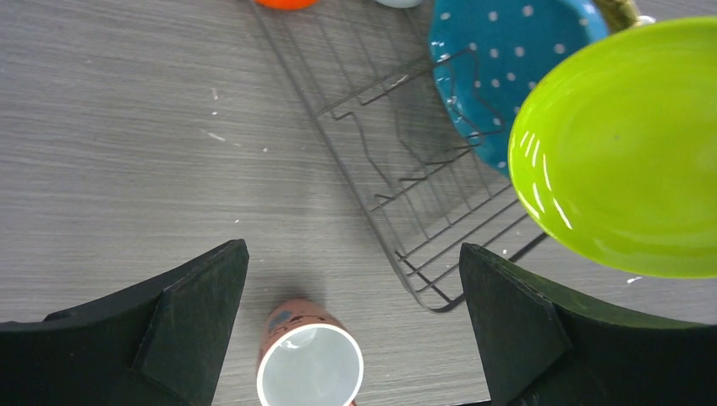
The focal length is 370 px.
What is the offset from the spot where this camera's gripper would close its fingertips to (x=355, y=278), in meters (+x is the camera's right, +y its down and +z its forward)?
(0.000, 0.061, 0.240)

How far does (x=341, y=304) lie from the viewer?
387 mm

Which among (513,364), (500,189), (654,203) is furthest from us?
(500,189)

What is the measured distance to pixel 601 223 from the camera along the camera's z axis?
9.60 inches

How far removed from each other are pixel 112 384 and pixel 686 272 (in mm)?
287

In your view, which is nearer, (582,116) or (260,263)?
(582,116)

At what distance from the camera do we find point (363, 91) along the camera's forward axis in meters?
0.378

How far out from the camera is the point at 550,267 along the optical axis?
0.472 meters

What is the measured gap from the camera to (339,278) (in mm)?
384

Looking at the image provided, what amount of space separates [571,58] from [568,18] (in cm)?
6.1

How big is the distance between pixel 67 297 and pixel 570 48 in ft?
1.443

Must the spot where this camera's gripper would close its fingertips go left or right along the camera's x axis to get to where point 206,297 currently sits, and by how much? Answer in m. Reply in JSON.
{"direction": "left", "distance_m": 0.043}

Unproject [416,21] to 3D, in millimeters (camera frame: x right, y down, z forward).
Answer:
(62, -196, 391)

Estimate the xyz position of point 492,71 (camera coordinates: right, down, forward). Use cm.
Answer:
(11.8, -11.7, 32.2)

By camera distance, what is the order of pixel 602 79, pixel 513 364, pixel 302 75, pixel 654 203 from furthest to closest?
pixel 302 75
pixel 654 203
pixel 602 79
pixel 513 364

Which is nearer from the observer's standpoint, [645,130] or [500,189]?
[645,130]

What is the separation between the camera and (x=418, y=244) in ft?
1.344

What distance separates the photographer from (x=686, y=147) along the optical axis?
7.78 inches

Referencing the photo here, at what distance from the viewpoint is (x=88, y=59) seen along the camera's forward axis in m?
0.302

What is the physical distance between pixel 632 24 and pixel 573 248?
15.9 centimetres

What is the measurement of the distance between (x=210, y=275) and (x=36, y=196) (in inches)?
11.36

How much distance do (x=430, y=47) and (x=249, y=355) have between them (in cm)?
35.6

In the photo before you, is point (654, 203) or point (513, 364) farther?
point (654, 203)

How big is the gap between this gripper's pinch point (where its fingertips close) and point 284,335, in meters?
0.148

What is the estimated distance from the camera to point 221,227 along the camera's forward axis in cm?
34.4

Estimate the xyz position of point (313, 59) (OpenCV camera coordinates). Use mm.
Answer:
(-45, -142, 360)

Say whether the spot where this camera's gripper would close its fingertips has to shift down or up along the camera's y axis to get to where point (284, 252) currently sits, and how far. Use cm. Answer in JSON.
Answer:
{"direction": "down", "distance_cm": 3.0}
